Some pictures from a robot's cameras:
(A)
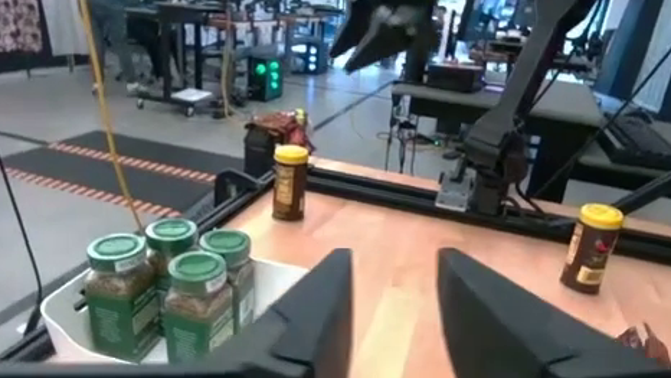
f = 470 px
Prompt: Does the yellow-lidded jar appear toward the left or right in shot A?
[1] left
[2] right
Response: 2

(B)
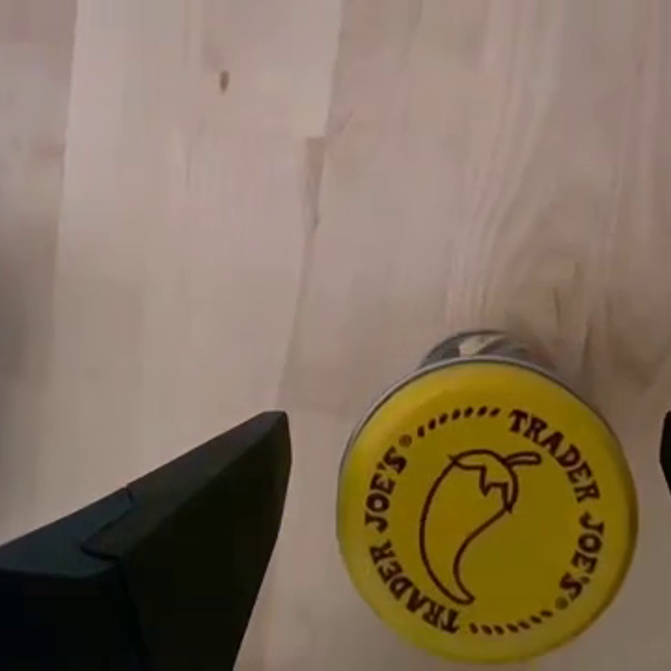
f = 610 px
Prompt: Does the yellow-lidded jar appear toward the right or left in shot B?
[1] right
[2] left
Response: 1

